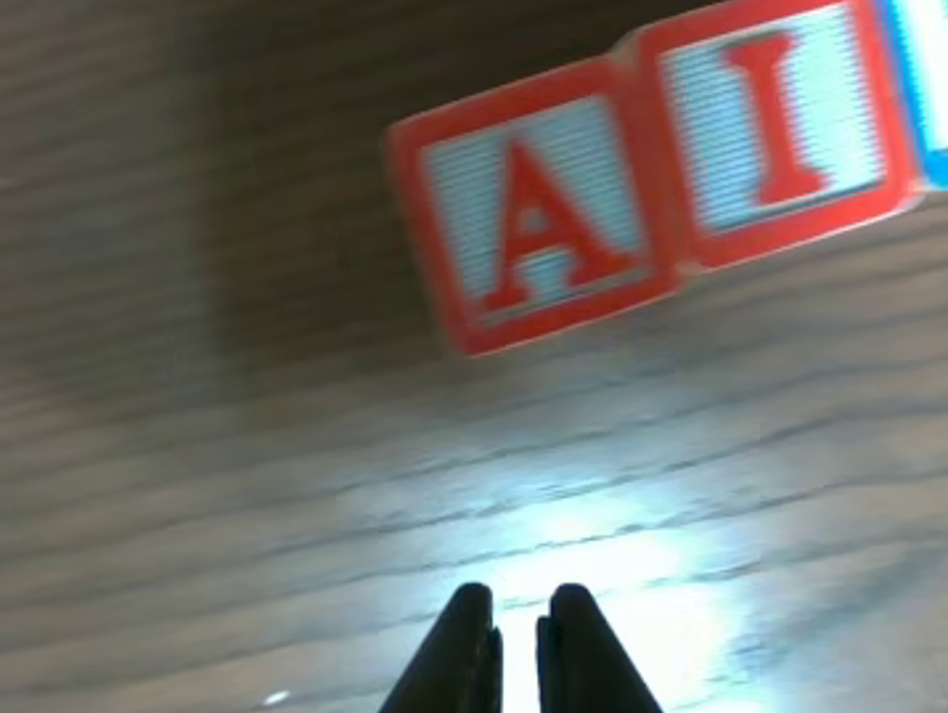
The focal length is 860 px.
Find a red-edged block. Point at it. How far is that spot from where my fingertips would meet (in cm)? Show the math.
Where the fingertips would meet: at (504, 635), depth ≈ 9.5 cm
Red-edged block: at (538, 221), depth ≈ 10.4 cm
Forward = object depth − fingertip depth = 10.4 − 9.5 = 0.9 cm
Right of the fingertips ≈ 0.4 cm
Down from the fingertips ≈ -4.7 cm
Distance = √(forward² + right² + down²) = √(0.9² + 0.4² + (-4.7)²) = 4.8 cm
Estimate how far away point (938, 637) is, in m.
0.15
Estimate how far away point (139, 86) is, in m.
0.13
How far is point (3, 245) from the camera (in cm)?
13.0
